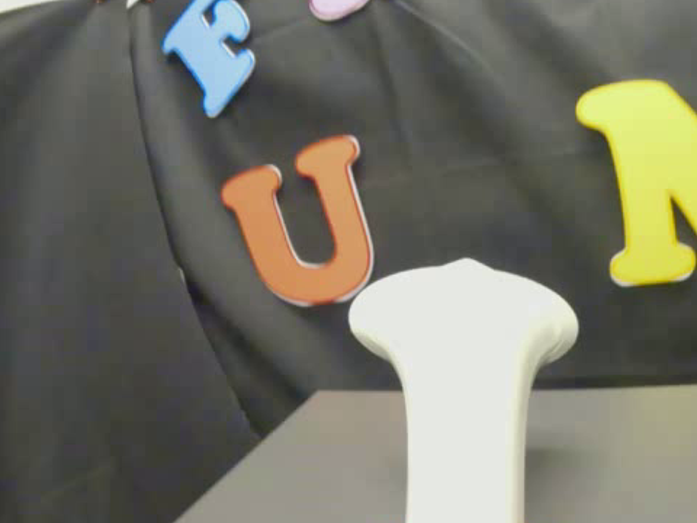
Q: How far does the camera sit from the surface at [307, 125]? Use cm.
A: The z-distance from the camera to the surface at [307, 125] is 70.2 cm.
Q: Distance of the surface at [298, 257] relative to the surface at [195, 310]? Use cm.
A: The straight-line distance between the surface at [195, 310] and the surface at [298, 257] is 26.9 cm.
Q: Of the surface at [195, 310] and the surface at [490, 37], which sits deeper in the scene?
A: Measured from the camera, the farther of the surface at [195, 310] and the surface at [490, 37] is the surface at [195, 310].
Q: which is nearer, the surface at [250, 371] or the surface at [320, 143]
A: When the surface at [250, 371] and the surface at [320, 143] are compared by distance to the camera, the closer is the surface at [320, 143].
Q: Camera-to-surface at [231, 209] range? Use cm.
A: In camera coordinates, the surface at [231, 209] has a depth of 80.4 cm.
